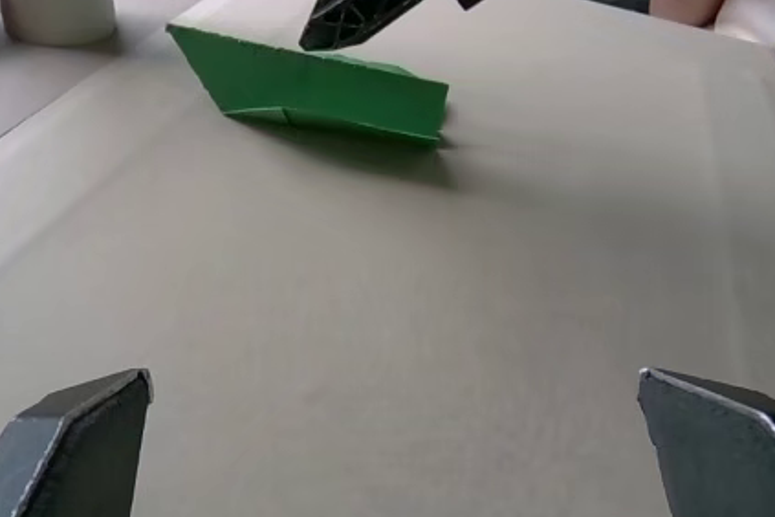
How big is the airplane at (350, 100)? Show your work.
Actual size ≈ 12.9 cm
Opposite edges: (189, 63), (444, 122)
Size in the image = √((444 − 189)² + (122 − 63)²) = 262 px
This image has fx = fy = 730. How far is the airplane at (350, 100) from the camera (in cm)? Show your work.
Depth = focal length × actual size ÷ size in the image = 730 × 12.9 ÷ 262 = 35.9 cm
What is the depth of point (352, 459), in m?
0.230
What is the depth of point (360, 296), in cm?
28.1
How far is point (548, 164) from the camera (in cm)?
37.2
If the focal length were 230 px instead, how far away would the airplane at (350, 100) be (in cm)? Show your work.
Depth = focal length × actual size ÷ size in the image = 230 × 12.9 ÷ 262 = 11.3 cm
